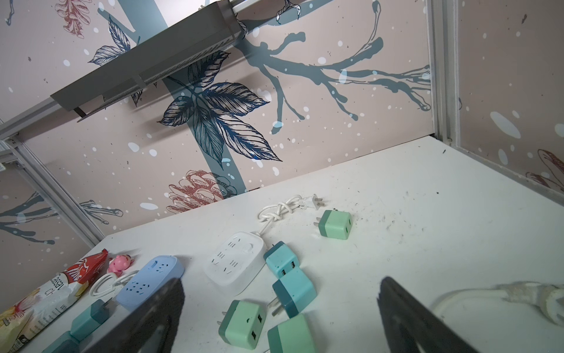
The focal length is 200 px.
Is it false that the pink plug at column 122, row 261 sits right of the photo's centre? yes
To shift a zoomed-in viewing window from the white socket block at column 236, row 262 over to the green plug at column 335, row 224, would the window move left or right? right
For an arm entering from the left edge of the camera's view, which of the green plug at column 335, row 224 or the white socket block at column 236, row 262 is first in line? the white socket block
Should a planner that only sees the left half of the picture be able to grasp the pink plug at column 122, row 261? yes
